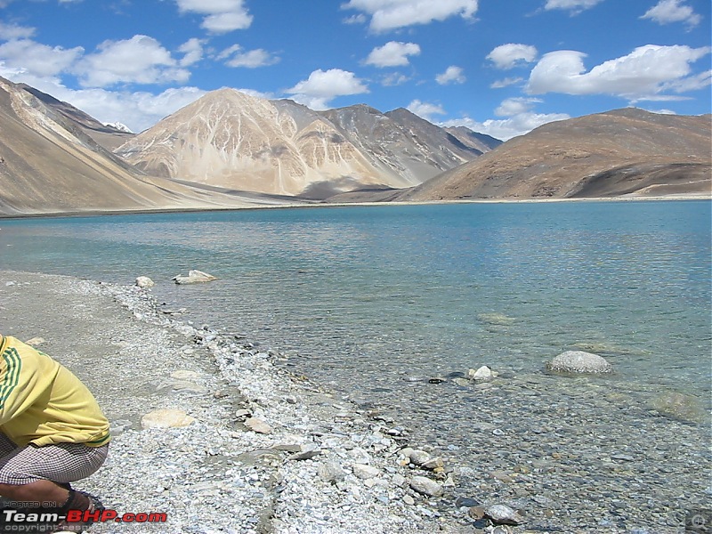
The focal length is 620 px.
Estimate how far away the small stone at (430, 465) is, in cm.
711.3
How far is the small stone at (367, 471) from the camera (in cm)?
675.8
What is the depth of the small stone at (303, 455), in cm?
694.3
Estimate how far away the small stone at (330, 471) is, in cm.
663.3
